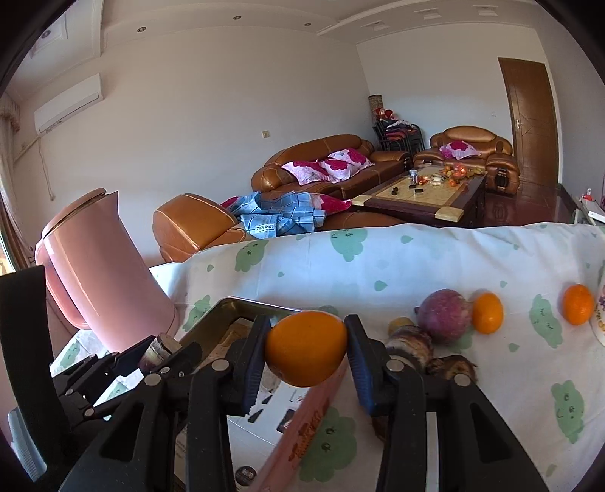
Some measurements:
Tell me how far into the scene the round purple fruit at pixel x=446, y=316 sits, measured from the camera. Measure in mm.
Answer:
That's 160 millimetres.
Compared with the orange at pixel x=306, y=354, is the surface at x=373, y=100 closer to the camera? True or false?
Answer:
false
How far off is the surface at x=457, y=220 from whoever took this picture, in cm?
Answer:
Roughly 103.8 centimetres.
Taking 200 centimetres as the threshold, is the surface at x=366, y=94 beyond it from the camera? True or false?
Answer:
true
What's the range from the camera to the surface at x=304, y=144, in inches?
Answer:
I'd estimate 106.2 inches.
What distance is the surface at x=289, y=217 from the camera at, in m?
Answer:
About 1.370 metres from the camera.
